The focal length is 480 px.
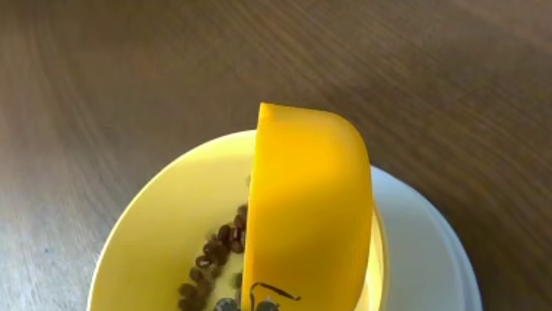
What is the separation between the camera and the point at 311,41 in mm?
337

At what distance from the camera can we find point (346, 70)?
310 mm

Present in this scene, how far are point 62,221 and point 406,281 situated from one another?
25.9 cm

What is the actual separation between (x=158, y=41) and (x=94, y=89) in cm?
7.2

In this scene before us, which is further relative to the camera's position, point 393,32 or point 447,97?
point 393,32

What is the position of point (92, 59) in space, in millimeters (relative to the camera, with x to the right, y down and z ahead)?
(-175, -92, 442)

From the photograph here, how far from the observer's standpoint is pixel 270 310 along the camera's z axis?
0.086m

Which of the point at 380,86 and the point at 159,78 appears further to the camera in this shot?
the point at 159,78

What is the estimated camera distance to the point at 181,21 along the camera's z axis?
16.37 inches

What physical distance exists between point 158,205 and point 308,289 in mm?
117

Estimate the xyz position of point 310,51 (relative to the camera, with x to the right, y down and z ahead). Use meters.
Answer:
(0.024, -0.072, 0.333)

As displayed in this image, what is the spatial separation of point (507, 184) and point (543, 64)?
75 mm

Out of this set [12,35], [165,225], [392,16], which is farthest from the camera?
[12,35]

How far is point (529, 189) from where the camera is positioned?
0.748ft

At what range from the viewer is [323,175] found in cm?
11.1

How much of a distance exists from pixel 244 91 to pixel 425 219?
0.178 metres

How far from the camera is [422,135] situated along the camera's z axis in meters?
0.264

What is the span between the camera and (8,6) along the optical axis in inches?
23.35

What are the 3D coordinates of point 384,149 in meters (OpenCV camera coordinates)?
(0.060, -0.003, 0.268)

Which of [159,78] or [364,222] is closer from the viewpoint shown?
[364,222]

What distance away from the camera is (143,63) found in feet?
1.328

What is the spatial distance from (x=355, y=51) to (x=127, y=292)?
20.8cm

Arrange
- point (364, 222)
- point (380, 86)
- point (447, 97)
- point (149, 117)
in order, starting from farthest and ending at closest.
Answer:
point (149, 117)
point (380, 86)
point (447, 97)
point (364, 222)
